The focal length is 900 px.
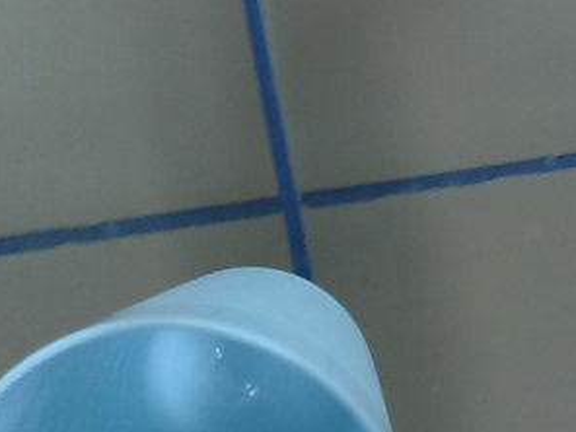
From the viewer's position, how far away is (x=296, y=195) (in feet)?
1.68

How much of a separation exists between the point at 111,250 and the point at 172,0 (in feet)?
0.50

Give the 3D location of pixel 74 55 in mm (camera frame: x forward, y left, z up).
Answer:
(508, 118, 90)

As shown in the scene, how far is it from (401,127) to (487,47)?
8.3cm

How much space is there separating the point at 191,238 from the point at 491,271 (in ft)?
0.57

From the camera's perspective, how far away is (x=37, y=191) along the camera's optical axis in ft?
1.59

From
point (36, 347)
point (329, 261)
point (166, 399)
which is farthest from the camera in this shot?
point (329, 261)

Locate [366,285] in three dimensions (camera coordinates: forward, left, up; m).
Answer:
(0.505, -0.044, -0.039)

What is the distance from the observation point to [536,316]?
52.0cm

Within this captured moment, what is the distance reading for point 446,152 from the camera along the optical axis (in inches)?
21.14

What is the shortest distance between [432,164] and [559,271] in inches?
3.88

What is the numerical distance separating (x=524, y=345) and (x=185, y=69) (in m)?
0.25

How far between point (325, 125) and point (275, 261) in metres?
0.09

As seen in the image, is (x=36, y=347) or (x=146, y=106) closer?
(x=36, y=347)

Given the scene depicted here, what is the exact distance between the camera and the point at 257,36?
533 millimetres

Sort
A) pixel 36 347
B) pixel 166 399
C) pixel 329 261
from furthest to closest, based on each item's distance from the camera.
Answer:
pixel 329 261, pixel 36 347, pixel 166 399

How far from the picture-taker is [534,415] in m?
0.50

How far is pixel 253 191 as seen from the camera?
0.51 metres

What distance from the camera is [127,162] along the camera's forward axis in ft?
1.63

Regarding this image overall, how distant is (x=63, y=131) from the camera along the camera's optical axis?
496 millimetres

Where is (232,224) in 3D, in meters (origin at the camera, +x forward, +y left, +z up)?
(0.500, 0.030, -0.005)
